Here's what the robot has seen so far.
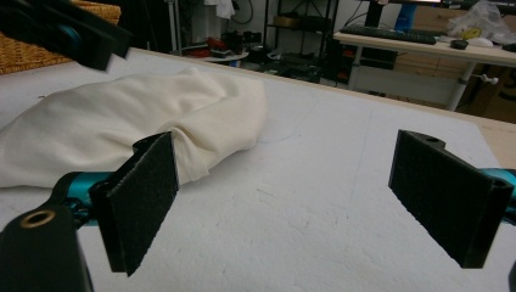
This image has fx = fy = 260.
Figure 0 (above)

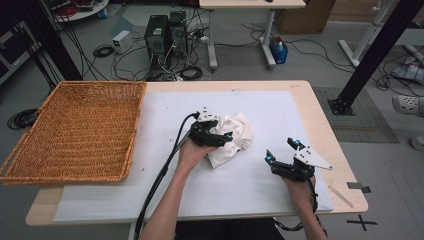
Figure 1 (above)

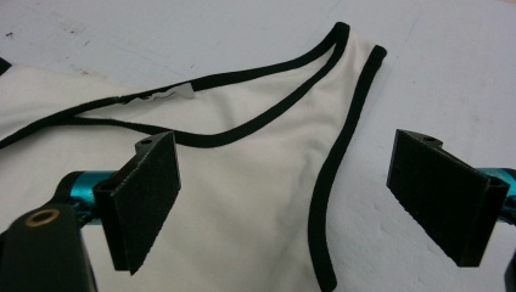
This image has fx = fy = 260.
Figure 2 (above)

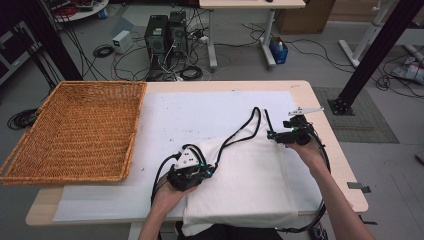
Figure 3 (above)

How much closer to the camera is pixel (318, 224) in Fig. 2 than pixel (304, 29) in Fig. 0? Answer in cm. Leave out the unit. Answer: 277.2
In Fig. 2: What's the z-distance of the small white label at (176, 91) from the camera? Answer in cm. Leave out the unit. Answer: 21.6
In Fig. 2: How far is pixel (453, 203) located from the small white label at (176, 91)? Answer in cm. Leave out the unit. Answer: 19.6
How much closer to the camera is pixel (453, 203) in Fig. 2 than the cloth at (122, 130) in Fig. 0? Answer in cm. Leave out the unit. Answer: 11.8
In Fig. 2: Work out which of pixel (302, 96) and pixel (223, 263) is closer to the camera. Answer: pixel (223, 263)
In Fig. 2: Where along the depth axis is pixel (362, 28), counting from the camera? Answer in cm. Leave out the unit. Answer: 23.0
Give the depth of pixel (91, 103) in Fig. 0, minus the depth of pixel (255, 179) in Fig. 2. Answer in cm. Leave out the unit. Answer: 2.6
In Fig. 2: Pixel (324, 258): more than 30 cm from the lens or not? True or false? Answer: false
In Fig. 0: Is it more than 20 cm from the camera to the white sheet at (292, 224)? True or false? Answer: false
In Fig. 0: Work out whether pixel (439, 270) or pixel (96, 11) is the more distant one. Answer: pixel (96, 11)
